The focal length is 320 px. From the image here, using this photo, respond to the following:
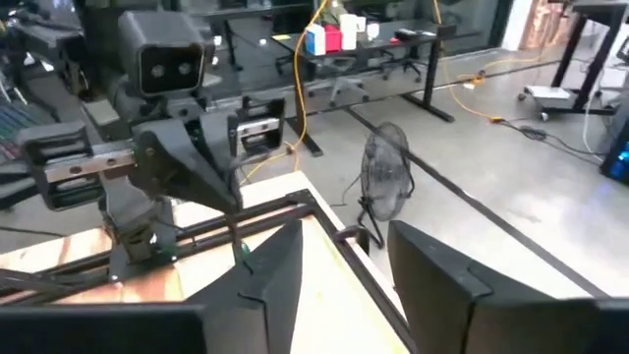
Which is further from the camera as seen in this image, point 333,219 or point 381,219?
point 381,219

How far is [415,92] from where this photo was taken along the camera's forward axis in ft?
12.072

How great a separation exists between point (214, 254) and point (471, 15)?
5195 millimetres

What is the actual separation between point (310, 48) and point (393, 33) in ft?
2.683

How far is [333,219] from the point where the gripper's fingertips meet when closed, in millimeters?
622

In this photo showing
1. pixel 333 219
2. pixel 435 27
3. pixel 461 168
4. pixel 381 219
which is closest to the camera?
pixel 333 219

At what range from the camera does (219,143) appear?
0.223m

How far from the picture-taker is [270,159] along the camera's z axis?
2.591m

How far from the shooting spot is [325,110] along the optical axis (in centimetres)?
338.8

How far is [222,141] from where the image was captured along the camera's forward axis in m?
0.226

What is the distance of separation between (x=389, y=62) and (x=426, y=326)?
4.567 m

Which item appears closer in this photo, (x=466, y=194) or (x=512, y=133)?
(x=466, y=194)

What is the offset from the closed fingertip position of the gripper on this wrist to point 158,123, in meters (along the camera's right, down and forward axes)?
(-0.117, -0.054, 0.098)

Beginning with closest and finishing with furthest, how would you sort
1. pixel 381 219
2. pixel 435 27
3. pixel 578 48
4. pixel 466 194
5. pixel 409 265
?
pixel 409 265 < pixel 381 219 < pixel 466 194 < pixel 435 27 < pixel 578 48

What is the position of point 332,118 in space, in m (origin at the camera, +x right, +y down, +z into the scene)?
(0.124, -0.601, 3.236)

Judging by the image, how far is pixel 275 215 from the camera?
2.436 feet

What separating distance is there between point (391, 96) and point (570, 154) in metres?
1.796

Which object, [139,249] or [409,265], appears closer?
[409,265]

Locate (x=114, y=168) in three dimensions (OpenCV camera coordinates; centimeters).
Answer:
(-13.9, -0.6, 21.2)

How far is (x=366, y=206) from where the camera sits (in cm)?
184.3

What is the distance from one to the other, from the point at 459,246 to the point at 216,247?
1.525 m

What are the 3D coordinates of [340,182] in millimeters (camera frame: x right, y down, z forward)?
(145, 34, 2318)

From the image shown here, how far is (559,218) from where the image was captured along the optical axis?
6.428 feet

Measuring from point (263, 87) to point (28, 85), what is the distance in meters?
3.696

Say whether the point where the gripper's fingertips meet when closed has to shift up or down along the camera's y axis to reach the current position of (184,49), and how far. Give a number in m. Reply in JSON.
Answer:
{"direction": "up", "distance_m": 0.103}

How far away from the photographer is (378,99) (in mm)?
3580

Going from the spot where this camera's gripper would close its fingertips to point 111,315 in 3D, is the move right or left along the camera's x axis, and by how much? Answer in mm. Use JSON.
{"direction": "left", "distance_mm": 33}
